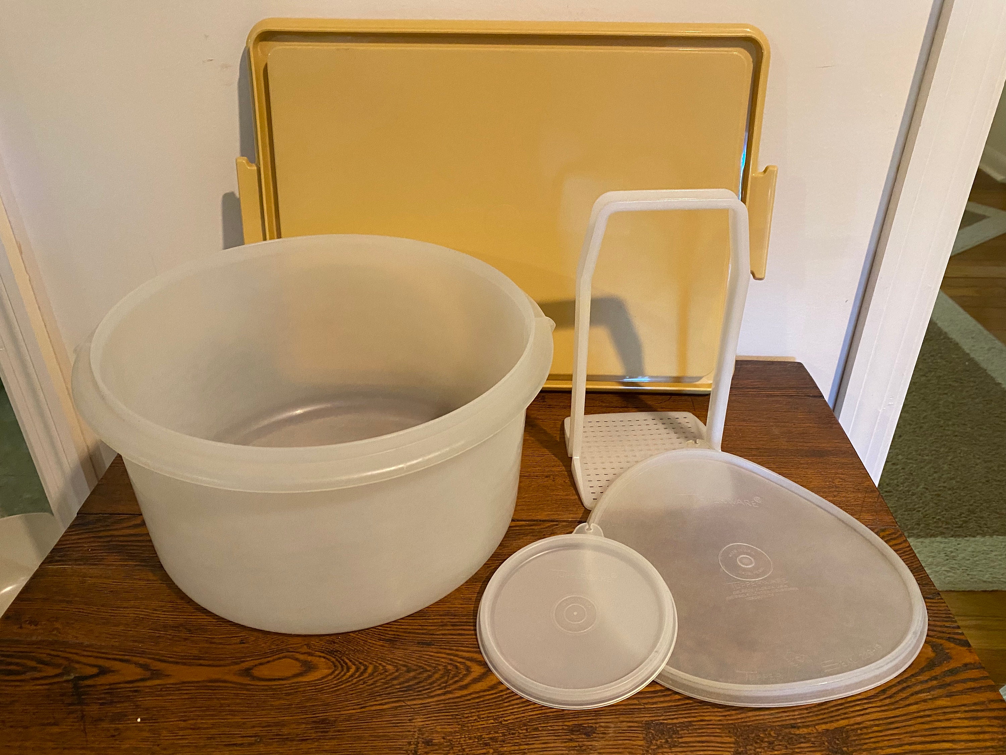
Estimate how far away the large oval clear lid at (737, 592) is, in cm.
49.7
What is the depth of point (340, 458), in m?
0.490
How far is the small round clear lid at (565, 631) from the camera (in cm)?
46.8
